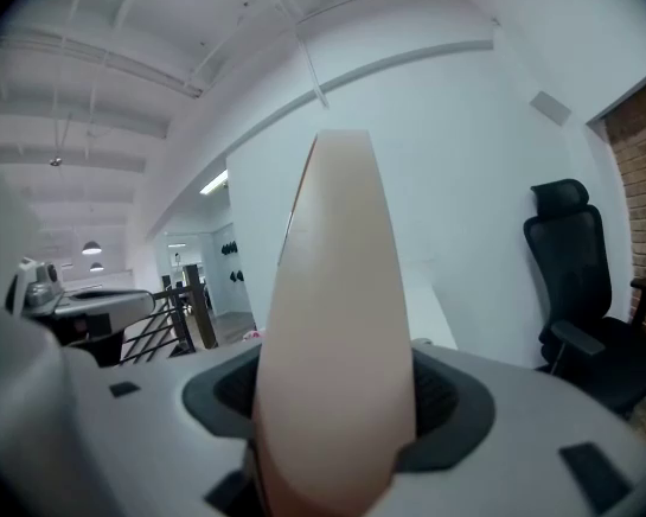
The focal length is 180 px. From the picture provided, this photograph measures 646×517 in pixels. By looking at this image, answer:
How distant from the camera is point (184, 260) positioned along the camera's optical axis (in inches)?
173.94

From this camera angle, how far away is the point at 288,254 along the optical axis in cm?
10.0

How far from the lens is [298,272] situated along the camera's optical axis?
96mm

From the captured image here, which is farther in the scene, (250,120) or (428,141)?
(250,120)

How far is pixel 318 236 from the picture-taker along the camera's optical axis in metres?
0.105

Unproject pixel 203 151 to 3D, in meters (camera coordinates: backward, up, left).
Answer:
(-1.563, 1.144, 1.311)

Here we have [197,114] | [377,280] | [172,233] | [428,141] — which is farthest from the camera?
[172,233]

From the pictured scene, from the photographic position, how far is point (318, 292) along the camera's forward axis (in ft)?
0.294

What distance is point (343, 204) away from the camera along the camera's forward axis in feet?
0.382

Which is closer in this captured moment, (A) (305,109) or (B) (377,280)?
(B) (377,280)

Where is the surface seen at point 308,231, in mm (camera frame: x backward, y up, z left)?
(-106, 16, 9)

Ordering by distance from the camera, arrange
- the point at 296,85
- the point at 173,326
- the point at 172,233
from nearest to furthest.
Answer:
the point at 296,85, the point at 173,326, the point at 172,233

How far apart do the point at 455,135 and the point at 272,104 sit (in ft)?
4.264

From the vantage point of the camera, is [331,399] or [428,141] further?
[428,141]

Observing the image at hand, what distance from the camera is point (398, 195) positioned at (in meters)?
0.859

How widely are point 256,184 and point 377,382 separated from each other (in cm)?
147.8

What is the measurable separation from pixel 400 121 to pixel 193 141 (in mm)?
2286

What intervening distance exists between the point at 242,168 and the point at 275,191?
0.467 m

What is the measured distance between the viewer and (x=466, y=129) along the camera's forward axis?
2.114ft

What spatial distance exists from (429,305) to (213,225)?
5.553 metres

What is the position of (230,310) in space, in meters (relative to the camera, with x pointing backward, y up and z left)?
(-5.002, -1.559, 2.775)

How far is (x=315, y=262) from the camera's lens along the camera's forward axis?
0.319 feet

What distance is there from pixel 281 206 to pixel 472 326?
137.4cm
